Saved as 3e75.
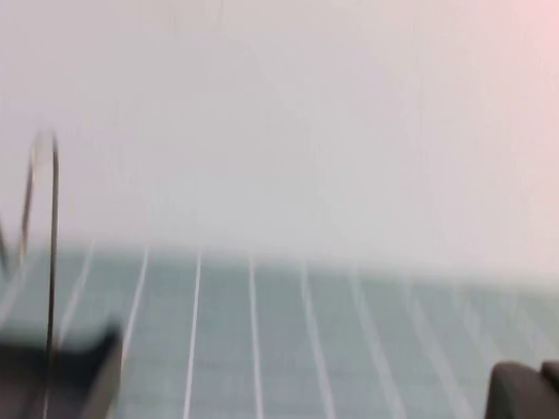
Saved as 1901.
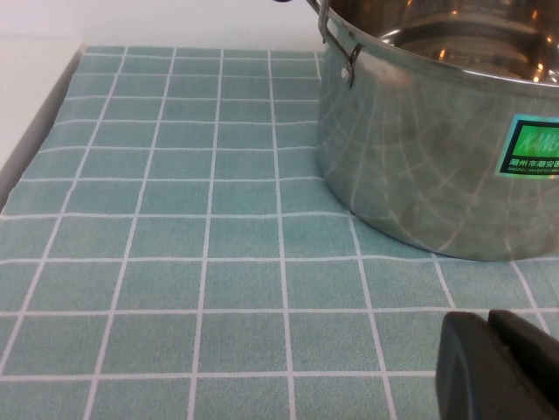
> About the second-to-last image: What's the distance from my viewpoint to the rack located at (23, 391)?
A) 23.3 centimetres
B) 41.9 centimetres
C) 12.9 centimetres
B) 41.9 centimetres
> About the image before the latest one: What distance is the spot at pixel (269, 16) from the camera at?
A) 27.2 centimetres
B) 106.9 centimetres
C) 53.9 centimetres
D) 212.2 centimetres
C) 53.9 centimetres
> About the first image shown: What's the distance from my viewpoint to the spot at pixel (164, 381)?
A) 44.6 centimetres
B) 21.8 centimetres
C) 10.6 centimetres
A) 44.6 centimetres
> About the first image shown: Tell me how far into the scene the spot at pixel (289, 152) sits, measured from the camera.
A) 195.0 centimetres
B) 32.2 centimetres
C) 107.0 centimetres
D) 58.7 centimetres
D) 58.7 centimetres
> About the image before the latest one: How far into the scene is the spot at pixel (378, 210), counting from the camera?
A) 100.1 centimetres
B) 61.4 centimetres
B) 61.4 centimetres
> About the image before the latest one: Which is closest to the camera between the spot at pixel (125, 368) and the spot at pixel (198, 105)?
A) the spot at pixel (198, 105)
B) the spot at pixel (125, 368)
B) the spot at pixel (125, 368)
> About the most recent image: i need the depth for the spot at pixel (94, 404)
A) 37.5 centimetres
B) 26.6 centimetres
B) 26.6 centimetres
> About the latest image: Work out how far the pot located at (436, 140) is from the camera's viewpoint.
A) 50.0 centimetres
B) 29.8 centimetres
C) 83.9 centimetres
B) 29.8 centimetres
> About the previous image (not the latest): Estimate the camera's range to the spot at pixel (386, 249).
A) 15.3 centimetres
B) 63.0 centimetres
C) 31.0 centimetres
B) 63.0 centimetres
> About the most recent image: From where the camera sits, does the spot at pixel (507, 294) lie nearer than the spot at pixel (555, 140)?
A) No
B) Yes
A) No
